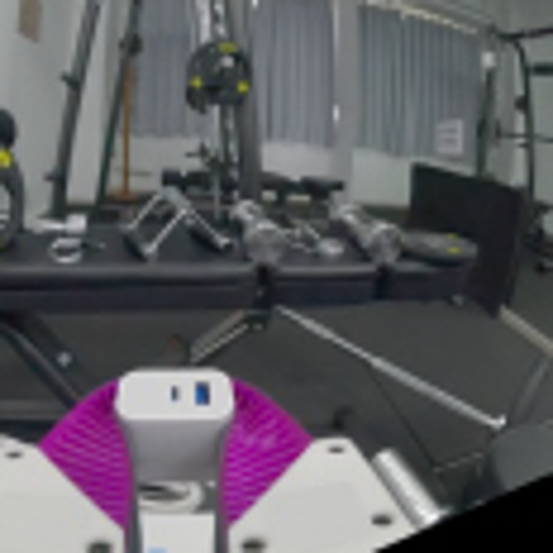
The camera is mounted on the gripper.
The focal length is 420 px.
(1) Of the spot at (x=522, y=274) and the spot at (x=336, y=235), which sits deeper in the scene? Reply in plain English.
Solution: The spot at (x=522, y=274), I'd say.
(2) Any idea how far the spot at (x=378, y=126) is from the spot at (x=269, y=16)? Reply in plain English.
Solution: ~1.76 m
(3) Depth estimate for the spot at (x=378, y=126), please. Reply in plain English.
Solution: It's 4.57 m away.
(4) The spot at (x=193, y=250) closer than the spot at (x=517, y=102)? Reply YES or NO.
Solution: YES.
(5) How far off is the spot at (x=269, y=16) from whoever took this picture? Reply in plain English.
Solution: 3.90 m, roughly.
